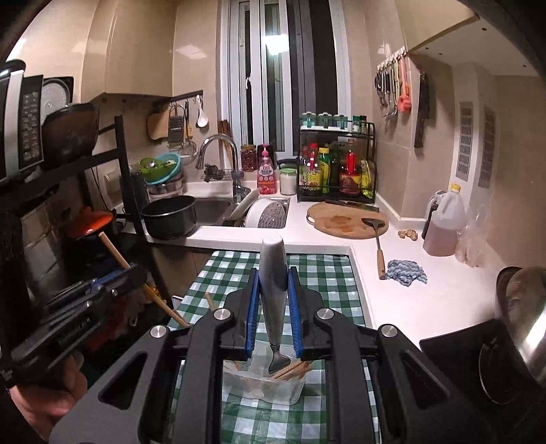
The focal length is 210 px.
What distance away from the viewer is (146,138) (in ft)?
3.72

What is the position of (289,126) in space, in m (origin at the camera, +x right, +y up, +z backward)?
(0.101, 0.576, -1.151)

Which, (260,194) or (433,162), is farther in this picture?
(260,194)

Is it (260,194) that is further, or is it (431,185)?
(260,194)

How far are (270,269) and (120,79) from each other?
110.8 centimetres

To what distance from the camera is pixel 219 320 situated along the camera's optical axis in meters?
0.07

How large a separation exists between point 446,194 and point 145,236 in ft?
3.75

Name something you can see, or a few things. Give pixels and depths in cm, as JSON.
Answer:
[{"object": "blue rag", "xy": [407, 271], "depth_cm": 47.5}, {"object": "round cutting board", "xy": [345, 214], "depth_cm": 84.1}, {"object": "white counter", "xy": [392, 301], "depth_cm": 42.4}, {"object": "spatula", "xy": [377, 239], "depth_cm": 67.5}, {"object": "utensil", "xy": [273, 266], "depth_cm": 10.9}, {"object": "sink", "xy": [218, 204], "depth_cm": 109.5}]

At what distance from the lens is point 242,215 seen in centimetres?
92.6

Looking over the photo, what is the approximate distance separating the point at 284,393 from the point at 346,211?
76.1 cm

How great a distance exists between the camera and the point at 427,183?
24.75 inches

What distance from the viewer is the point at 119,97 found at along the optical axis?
723 mm

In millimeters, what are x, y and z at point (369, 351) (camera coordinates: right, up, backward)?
(37, -49, -63)

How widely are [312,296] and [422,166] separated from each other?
0.78 meters

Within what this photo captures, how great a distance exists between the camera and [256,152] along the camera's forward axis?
116.7 centimetres

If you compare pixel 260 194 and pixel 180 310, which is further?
pixel 260 194

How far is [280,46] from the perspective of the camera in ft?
3.06

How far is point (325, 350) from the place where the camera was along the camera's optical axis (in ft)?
0.21
